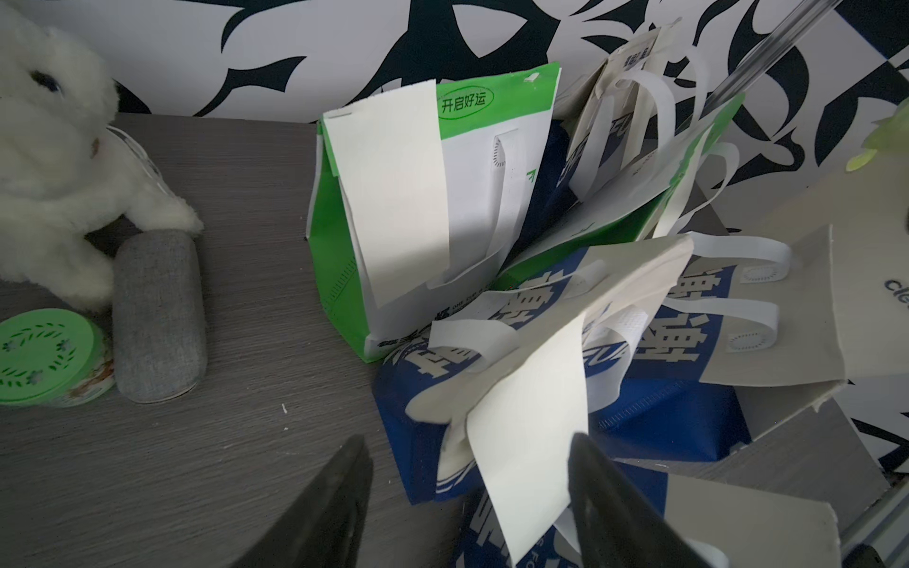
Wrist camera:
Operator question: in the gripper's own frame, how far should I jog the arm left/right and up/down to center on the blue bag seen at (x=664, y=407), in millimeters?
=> Move 196 mm to the right and 161 mm down.
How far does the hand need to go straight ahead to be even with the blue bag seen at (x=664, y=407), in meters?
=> 0.158 m in the pointing direction.
